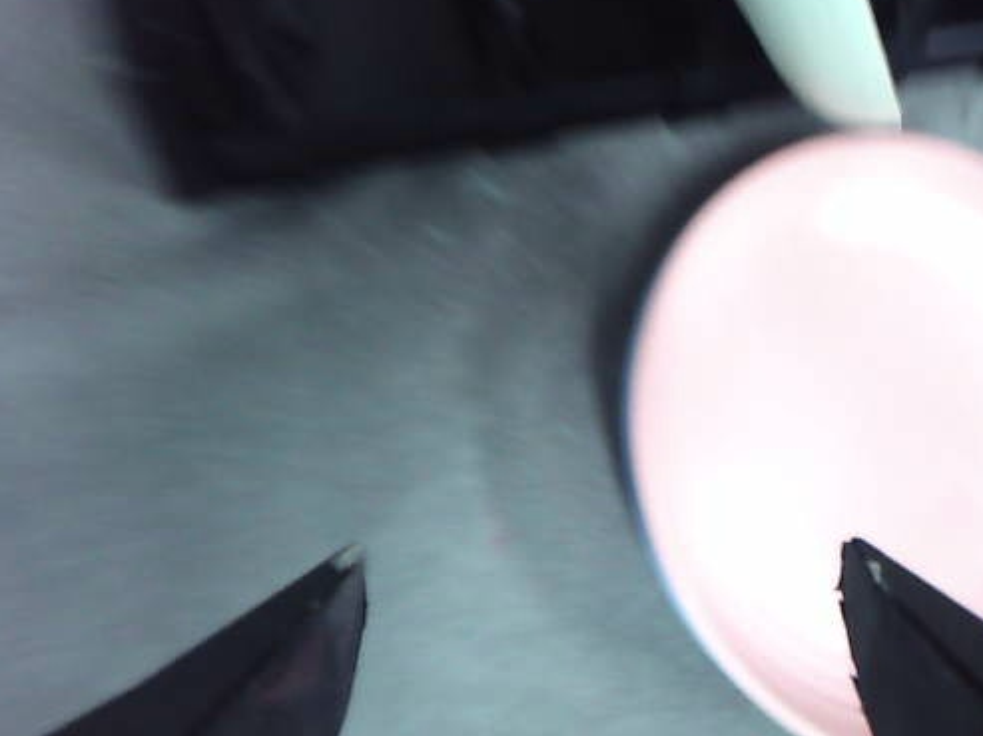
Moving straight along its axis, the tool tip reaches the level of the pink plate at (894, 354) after 19.9 cm.
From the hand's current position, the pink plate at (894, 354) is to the right.
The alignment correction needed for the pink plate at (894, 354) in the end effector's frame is 10.2 cm right and 4.3 cm down.
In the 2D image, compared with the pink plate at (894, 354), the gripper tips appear lower.
